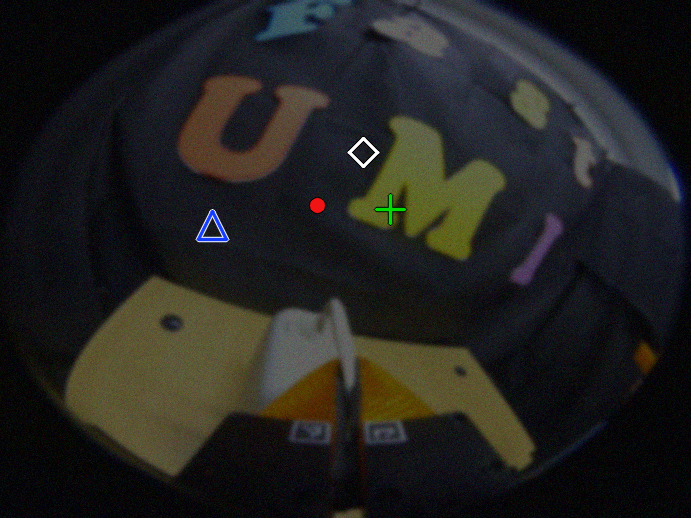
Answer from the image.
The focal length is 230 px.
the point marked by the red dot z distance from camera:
43.9 centimetres.
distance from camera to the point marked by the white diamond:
41.2 centimetres.
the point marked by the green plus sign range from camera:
46.2 centimetres.
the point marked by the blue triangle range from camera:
41.6 centimetres.
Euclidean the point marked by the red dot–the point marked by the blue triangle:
22.7 centimetres.
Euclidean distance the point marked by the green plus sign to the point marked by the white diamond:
14.9 centimetres.
